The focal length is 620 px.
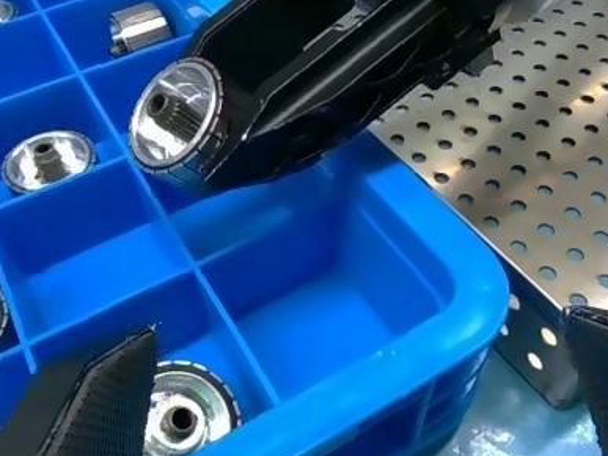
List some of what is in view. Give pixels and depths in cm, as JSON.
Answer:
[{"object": "metal roller", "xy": [179, 117], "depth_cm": 17.0}]

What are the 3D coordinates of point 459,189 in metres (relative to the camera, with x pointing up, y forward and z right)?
(0.018, 0.290, 0.073)

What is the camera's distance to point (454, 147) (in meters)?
0.312

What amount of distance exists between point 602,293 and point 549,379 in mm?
42

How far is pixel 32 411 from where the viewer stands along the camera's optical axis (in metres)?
0.073

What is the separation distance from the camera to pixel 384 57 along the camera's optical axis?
0.158 metres

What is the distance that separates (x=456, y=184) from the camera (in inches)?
11.53

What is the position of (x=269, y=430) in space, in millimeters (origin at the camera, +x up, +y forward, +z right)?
(-49, 148, -8)

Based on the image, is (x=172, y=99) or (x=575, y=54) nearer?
(x=172, y=99)

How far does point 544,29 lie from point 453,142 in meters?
0.120

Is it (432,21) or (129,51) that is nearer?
(432,21)

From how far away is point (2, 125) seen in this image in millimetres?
245

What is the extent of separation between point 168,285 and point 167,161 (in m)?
0.046

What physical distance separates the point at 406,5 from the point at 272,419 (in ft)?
0.361

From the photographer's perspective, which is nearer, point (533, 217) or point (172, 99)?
point (172, 99)

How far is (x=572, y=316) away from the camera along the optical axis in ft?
0.344

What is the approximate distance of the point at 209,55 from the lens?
188 millimetres

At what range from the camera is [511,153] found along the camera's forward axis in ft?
1.011
